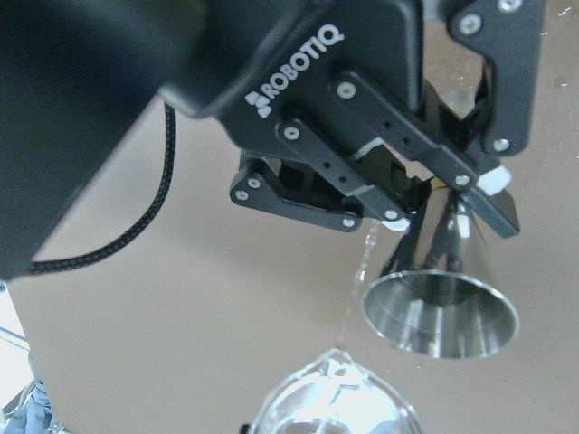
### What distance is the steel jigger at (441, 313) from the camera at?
15.5 cm

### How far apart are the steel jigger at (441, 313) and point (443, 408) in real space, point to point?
49.1 cm

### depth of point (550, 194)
37.4 cm

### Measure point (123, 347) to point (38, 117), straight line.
81.1 cm

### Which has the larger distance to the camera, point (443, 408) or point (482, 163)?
Point (443, 408)

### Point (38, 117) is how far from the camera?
6.7 cm

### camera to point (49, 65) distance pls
6.5 cm

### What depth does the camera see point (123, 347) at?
78.4 cm

